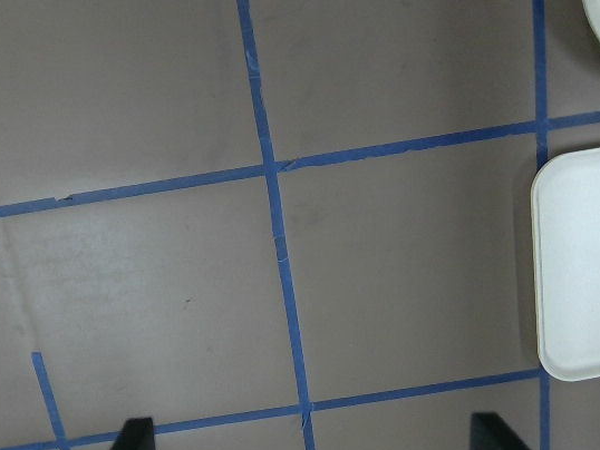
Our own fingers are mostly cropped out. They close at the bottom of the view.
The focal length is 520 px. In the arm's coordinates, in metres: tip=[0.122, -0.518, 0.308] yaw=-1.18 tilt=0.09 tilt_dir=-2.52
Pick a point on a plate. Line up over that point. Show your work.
Plate: pixel (579, 187)
Where the gripper would land: (279, 239)
Offset right in the image ≈ 0.268 m
Offset up in the image ≈ 0.041 m
Image right, in the arm's axes = (cos(yaw), sin(yaw)) = (cos(-1.18), sin(-1.18)) = (0.381, -0.925)
Image up, in the arm's axes = (-sin(yaw), cos(yaw)) = (0.925, 0.381)
Move = offset right × image right + offset up × image up = 0.268 × (0.381, -0.925) + 0.041 × (0.925, 0.381) = (0.140, -0.232) m
New position = tip + move = (0.122, -0.518) + (0.140, -0.232) = (0.262, -0.750) m
Distance to move = √(0.140² + (-0.232)²) = 0.271 m
Lined up already (within 0.02 m)? 0.271 ≥ 0.02, so no
